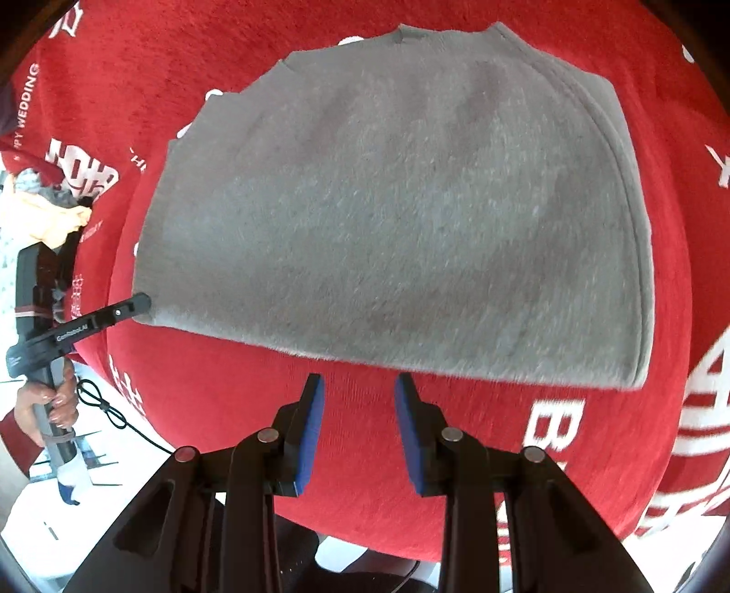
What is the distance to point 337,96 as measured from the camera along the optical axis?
0.595 feet

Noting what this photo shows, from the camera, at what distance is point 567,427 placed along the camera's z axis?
0.386 ft

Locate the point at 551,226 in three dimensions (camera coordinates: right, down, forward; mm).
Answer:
(105, -46, 122)

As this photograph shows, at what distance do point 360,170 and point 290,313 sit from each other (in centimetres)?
10.2

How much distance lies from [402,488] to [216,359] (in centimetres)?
17.4

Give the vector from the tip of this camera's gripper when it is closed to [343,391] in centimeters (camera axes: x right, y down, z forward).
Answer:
(-1.0, 1.3, 3.7)

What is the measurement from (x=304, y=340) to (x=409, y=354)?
0.066 metres

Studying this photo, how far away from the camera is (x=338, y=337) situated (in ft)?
0.536

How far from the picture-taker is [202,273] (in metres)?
0.208

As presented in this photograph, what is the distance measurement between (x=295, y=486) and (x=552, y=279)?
5.77 inches

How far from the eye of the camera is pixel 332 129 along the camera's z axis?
0.586 feet

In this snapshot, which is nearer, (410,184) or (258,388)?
(410,184)

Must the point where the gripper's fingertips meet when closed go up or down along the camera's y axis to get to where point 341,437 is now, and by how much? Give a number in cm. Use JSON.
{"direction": "down", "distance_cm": 4.5}

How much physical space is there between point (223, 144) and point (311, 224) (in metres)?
0.160

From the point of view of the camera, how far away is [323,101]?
0.186 metres

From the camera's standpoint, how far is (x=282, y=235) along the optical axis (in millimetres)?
182

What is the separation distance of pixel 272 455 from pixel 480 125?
7.71 inches

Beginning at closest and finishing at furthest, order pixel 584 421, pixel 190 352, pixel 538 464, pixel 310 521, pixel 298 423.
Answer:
pixel 538 464 < pixel 298 423 < pixel 584 421 < pixel 310 521 < pixel 190 352

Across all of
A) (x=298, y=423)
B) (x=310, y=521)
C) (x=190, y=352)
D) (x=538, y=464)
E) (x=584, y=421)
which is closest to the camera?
(x=538, y=464)

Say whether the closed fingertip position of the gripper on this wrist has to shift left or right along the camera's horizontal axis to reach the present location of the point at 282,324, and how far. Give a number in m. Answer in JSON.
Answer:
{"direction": "left", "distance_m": 0.050}

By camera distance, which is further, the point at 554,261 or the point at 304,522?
the point at 304,522

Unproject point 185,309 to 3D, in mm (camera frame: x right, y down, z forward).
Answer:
(-152, -1, 214)

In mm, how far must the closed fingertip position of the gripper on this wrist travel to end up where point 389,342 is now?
34

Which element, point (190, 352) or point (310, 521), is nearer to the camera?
point (310, 521)

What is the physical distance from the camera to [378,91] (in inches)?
6.53

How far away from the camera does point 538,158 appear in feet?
0.401

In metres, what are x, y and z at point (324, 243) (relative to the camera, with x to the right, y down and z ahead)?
(-0.021, -0.042, 0.170)
